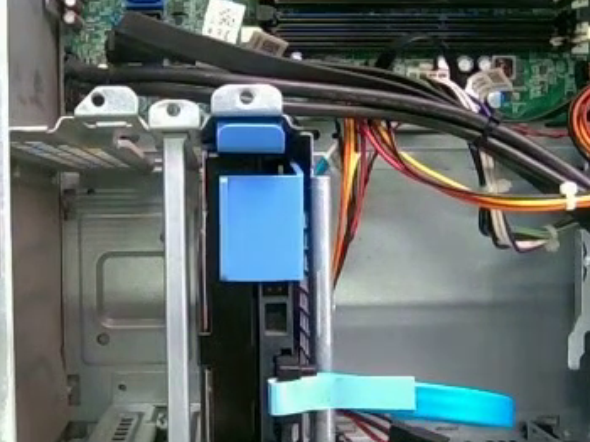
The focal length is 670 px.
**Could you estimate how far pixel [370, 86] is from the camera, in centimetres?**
24.8 centimetres

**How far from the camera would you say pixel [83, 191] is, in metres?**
0.309 metres

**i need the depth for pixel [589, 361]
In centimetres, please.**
28.5 centimetres

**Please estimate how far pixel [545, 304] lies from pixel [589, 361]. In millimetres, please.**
58 millimetres

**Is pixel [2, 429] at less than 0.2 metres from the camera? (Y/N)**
Y

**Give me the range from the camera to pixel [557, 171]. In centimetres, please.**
24.5 centimetres

